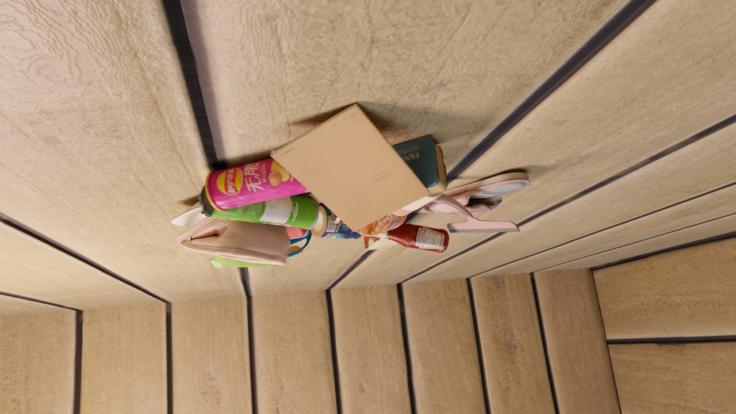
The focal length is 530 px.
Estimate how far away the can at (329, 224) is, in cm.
121.8
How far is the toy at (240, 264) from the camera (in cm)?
141.1
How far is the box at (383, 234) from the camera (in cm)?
144.1
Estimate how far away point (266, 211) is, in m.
0.987
